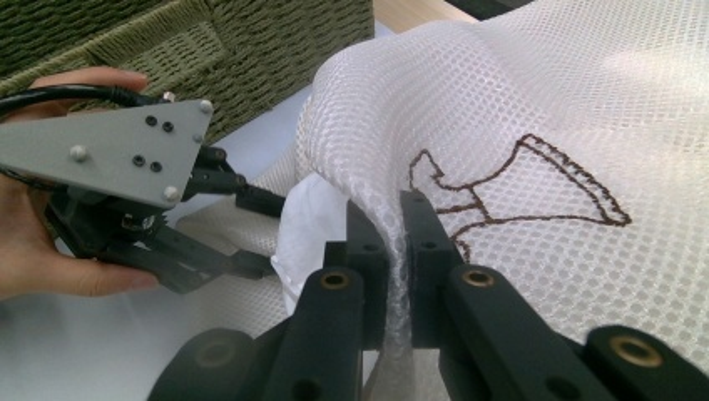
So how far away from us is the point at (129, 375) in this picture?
0.241 m

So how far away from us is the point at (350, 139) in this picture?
0.113 m

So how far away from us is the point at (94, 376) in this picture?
0.243 m

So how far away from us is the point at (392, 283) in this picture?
0.087 m

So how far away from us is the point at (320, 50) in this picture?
0.350 m

